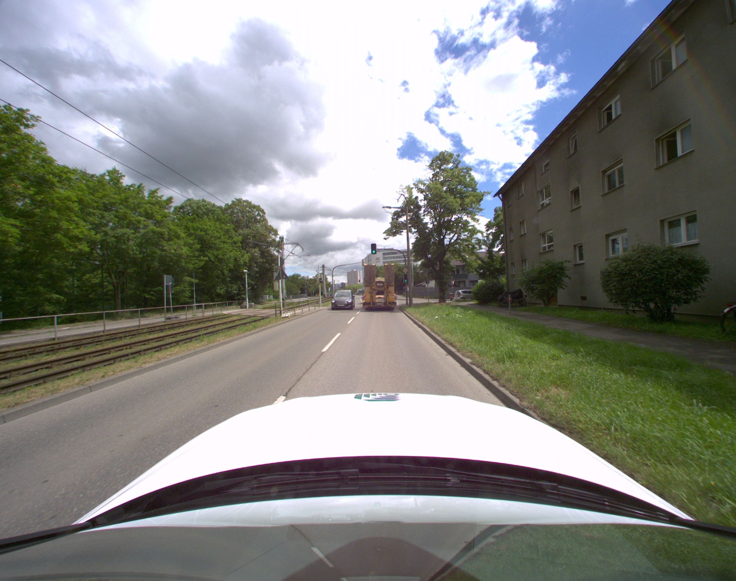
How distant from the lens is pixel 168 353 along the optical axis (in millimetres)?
7065

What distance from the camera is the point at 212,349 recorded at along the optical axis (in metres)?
7.54

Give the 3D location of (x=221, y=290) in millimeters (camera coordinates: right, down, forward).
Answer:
(-20078, 244, 36406)

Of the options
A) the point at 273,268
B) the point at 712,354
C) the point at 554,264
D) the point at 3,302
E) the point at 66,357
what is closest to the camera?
the point at 712,354

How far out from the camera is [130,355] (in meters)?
7.48

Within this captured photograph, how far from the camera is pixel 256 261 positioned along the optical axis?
4311cm

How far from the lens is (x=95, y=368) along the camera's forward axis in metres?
6.41

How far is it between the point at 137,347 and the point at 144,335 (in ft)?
10.5

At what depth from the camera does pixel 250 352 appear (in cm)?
726

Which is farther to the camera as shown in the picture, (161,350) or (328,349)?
(161,350)

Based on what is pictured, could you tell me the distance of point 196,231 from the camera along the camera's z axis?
33.0m

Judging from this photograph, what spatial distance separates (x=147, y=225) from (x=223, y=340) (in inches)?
830

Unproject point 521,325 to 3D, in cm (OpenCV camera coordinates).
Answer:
(425, 104, 792)

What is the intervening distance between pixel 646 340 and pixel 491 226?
96.8ft

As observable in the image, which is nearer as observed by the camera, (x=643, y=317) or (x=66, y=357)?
(x=66, y=357)

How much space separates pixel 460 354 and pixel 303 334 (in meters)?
5.94

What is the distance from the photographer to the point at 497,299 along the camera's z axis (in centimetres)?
2195

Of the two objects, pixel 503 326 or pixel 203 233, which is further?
pixel 203 233

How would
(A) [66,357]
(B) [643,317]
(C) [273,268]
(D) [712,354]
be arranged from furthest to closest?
(C) [273,268] → (B) [643,317] → (A) [66,357] → (D) [712,354]

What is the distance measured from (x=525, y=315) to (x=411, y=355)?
26.2ft

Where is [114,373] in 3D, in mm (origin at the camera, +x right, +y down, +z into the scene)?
(-4913, 1583, 5218)

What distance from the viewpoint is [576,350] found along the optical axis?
16.8ft

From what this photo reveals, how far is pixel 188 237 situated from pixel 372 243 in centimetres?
2032
